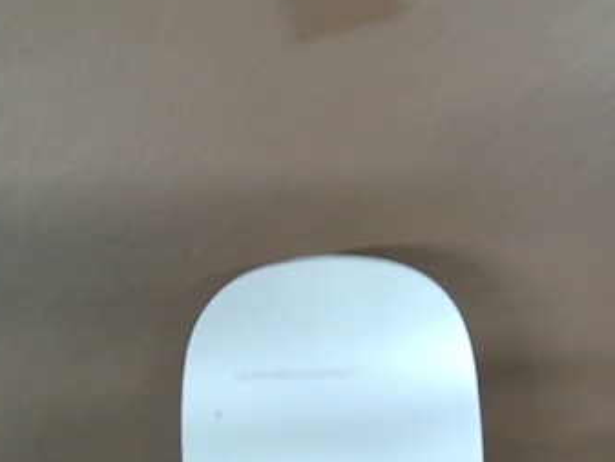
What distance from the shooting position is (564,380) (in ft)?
0.496

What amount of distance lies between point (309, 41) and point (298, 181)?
0.029 meters

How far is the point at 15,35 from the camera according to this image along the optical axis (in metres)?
0.155

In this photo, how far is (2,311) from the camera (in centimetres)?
16.4

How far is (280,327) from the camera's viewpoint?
0.143 m

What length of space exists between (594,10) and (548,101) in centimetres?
2.0

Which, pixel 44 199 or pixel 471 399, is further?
pixel 44 199

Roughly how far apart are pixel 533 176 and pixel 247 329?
0.068 metres

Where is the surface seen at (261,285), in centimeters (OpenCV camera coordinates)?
(-0.9, 1.1, 14.4)

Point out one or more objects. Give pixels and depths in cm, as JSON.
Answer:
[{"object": "small white oval mouse", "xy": [331, 455], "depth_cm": 14.2}]

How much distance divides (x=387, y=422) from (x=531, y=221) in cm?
5.2

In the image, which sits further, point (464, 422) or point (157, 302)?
point (157, 302)

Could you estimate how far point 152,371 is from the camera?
162mm

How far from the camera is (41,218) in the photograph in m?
0.160

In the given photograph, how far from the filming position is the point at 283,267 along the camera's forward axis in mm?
144

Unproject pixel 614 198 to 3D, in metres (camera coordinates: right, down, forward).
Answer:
(0.065, -0.007, 0.145)

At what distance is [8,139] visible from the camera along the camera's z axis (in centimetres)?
15.8
